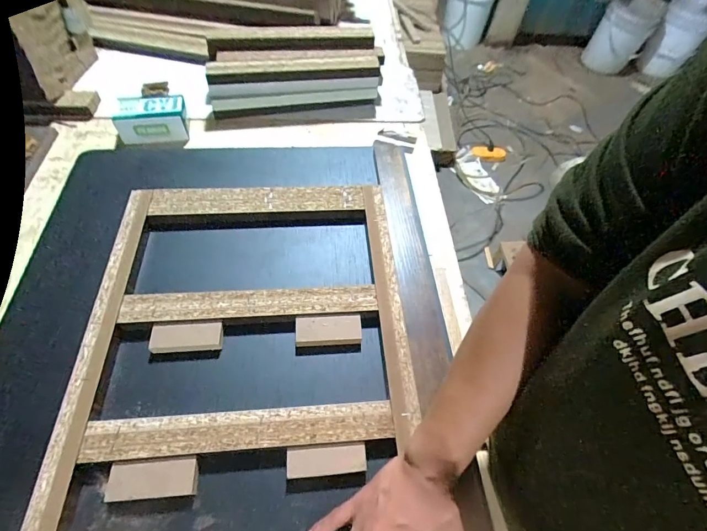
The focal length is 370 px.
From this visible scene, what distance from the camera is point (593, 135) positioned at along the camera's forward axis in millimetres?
2318

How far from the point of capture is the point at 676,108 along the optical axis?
0.644ft

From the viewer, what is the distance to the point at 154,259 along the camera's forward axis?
0.499 meters

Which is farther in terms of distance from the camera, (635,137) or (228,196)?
(228,196)

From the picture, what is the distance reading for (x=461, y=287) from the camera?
539 mm

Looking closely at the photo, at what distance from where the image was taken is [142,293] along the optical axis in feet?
1.563

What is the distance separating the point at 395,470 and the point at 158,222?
1.469 ft

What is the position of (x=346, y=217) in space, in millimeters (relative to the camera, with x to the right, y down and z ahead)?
(-10, -72, 564)

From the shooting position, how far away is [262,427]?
38.6cm

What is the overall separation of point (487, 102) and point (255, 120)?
236.5 cm

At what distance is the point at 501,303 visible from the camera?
0.304 m

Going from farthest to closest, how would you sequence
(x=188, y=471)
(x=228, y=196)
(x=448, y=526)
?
1. (x=228, y=196)
2. (x=188, y=471)
3. (x=448, y=526)

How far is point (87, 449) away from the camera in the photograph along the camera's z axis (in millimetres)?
367

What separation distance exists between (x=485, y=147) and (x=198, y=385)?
81.75 inches

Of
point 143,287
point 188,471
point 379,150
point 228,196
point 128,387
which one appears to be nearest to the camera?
point 188,471

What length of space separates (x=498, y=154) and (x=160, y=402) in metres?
2.139

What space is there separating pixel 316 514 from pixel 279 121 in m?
0.628

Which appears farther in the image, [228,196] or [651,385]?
[228,196]

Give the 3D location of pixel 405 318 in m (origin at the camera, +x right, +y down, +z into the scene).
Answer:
(0.066, 0.067, 0.469)

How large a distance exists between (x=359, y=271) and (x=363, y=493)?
0.268 m

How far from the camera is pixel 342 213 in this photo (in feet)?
1.847

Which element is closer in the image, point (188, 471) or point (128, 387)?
point (188, 471)

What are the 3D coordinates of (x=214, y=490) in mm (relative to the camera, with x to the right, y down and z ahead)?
(-137, 222, 368)
